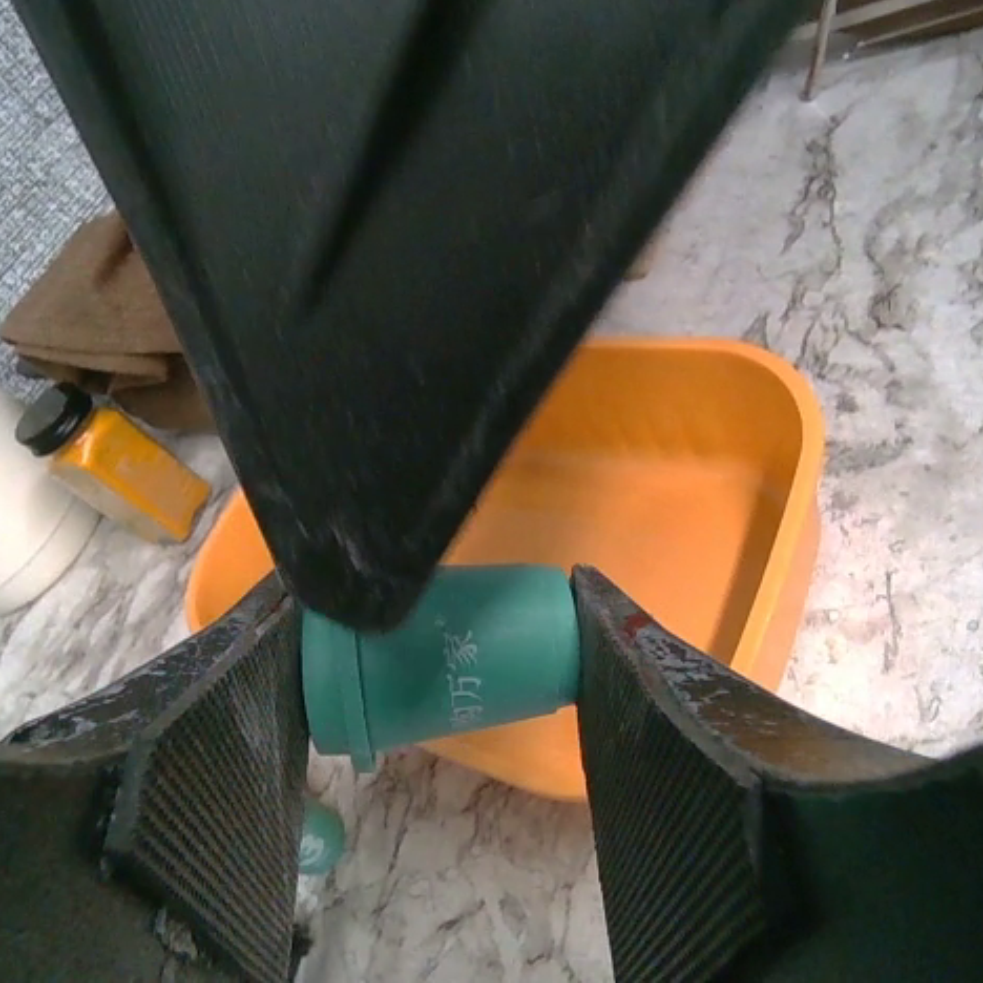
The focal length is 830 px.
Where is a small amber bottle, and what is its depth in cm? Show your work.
Pixel: (97, 452)
Endpoints: (34, 402), (192, 530)
Size in the image = sqrt((192 - 34)^2 + (530 - 402)^2) = 203 px
True size: about 11.1 cm
Depth = focal length * true size / size in the image = 830 * 11.1 / 203 = 45.4 cm
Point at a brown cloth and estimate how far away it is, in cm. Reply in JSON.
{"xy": [89, 326], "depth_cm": 40.4}
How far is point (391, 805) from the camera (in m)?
0.318
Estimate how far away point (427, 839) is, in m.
0.302
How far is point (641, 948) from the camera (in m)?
0.091
